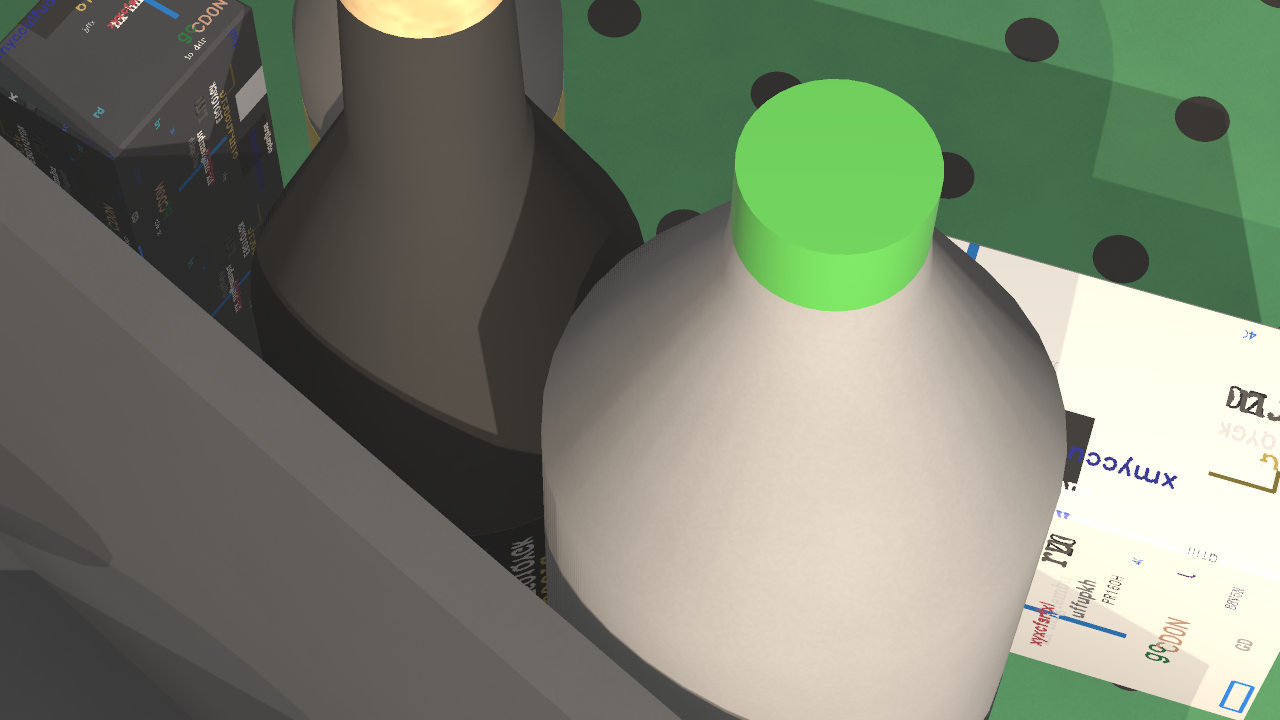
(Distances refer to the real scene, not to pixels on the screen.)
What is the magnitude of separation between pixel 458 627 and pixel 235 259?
166 mm

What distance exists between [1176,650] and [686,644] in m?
0.25

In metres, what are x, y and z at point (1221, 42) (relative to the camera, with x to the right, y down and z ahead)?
(0.164, -0.089, 0.799)

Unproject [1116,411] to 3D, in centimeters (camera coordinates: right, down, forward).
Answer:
(10.9, 1.2, 65.2)

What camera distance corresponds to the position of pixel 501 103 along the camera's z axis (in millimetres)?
476

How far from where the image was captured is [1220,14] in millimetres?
804

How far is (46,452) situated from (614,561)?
194mm

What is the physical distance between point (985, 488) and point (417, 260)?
0.367 ft

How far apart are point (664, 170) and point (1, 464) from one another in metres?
0.21

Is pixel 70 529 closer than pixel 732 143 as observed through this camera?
Yes

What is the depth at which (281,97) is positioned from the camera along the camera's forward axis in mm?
786

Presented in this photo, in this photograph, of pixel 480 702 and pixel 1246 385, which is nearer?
pixel 480 702

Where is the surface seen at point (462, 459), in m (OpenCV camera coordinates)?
(-0.033, 0.018, 0.527)

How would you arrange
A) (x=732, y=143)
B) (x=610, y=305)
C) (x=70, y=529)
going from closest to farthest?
(x=610, y=305) < (x=70, y=529) < (x=732, y=143)

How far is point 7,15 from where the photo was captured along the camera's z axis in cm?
79.8

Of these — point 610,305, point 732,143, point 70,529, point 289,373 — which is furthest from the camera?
point 732,143

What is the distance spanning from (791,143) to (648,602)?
87 mm

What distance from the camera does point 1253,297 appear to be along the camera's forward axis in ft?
2.49

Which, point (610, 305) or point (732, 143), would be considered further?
point (732, 143)

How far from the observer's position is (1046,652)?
701 mm

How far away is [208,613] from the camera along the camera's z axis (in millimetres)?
602

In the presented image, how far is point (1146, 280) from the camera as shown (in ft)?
2.50

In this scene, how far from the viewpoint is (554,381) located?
1.557 ft
